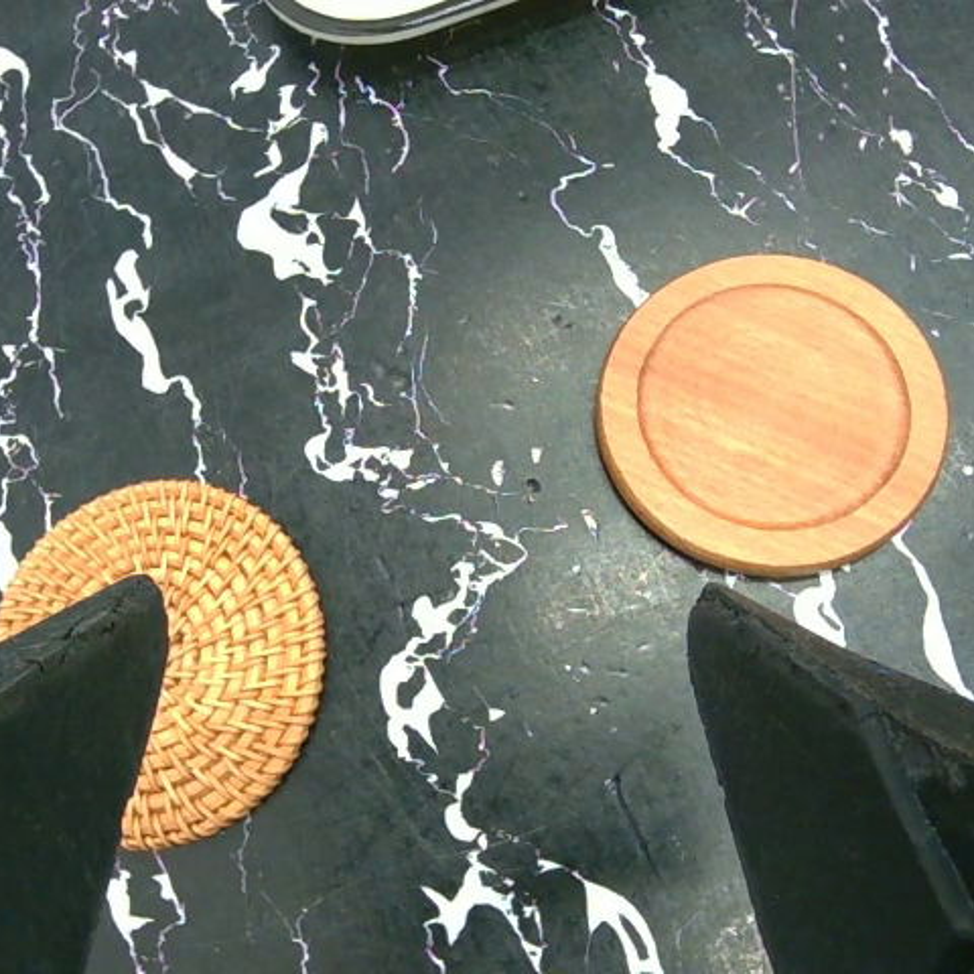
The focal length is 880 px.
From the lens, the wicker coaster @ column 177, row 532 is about 0.244 m away.
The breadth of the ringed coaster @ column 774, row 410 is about 0.089 m.
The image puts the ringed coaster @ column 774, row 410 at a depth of 0.231 m.
